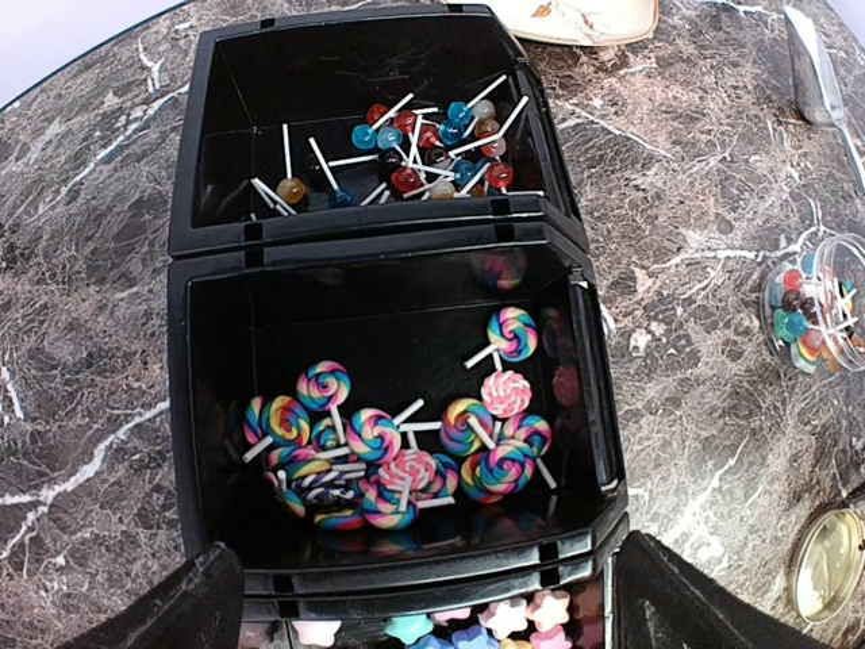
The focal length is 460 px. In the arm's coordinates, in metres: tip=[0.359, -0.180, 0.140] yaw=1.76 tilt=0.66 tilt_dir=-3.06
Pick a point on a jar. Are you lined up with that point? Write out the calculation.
Jar: pixel (812, 303)
Where the gripper would land, going straight down: (412, 505)
Error right in the picture ≈ 0.250 m
Error up in the picture ≈ 0.092 m
Picture right, in the arm's axes = (cos(yaw), sin(yaw)) = (cos(1.76), sin(1.76)) = (-0.188, 0.982)
Picture up, in the arm's axes = (-sin(yaw), cos(yaw)) = (-0.982, -0.188)
Move = error right × picture right + error up × picture up = 0.250 × (-0.188, 0.982) + 0.092 × (-0.982, -0.188) = (-0.137, 0.228) m
Target = tip + move = (0.359, -0.180) + (-0.137, 0.228) = (0.222, 0.048) m
Distance to move = √((-0.137)² + 0.228²) = 0.266 m
Lined up (within 0.02 m)? 0.266 ≥ 0.02, so no
